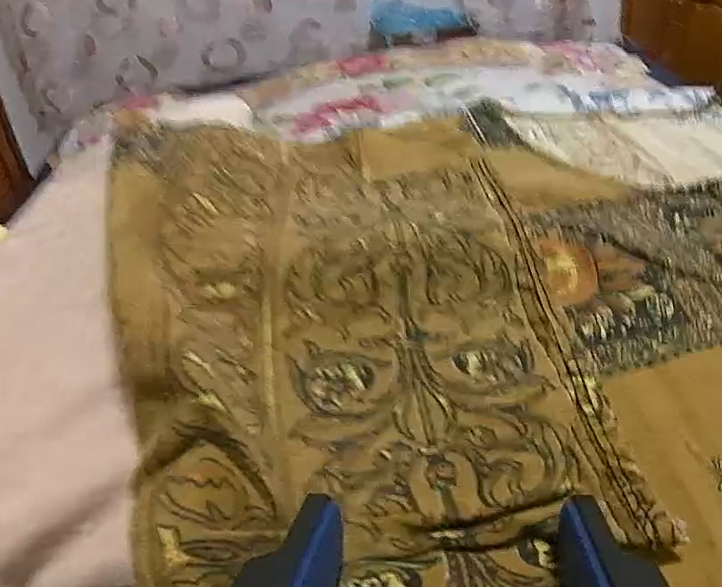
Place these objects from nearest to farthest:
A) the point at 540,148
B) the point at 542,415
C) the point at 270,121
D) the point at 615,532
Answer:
the point at 615,532 → the point at 542,415 → the point at 540,148 → the point at 270,121

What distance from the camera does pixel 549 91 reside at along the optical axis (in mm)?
1040

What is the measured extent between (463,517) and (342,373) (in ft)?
0.165

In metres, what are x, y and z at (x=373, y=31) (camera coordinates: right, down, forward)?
(0.013, -0.945, 1.816)

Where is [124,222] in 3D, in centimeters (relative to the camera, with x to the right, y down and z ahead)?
(-7.5, -2.4, 16.0)

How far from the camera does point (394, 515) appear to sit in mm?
116

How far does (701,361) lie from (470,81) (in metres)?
1.079

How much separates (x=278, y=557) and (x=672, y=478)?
3.73 inches

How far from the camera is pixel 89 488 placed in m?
0.118

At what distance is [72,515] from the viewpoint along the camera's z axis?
114mm

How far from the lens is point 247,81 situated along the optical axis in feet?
4.230

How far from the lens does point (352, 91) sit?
1113 millimetres

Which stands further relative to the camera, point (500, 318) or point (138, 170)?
point (138, 170)

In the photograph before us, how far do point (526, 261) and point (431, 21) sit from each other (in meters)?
1.820

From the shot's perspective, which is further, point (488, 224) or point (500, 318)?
point (488, 224)

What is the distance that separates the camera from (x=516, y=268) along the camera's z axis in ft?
0.570

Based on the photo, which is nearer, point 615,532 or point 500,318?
point 615,532

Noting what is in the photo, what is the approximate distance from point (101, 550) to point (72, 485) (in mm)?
19

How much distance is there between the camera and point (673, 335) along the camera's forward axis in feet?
0.480

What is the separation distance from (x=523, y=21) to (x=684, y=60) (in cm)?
62.0

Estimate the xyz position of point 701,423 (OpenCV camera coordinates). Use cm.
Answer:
(9.0, 3.3, 12.2)

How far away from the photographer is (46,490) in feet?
0.387

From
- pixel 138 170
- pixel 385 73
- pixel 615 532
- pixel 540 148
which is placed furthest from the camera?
pixel 385 73
